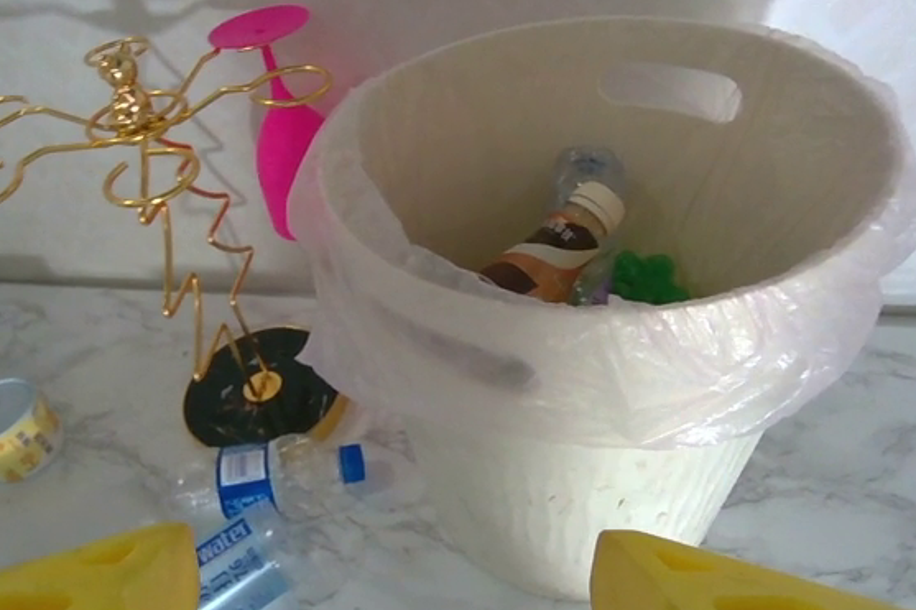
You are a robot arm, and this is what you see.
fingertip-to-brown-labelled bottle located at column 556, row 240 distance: 30 centimeters
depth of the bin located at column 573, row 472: 31 centimeters
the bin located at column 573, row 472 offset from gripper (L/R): 8 centimeters to the right
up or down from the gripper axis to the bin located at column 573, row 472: down
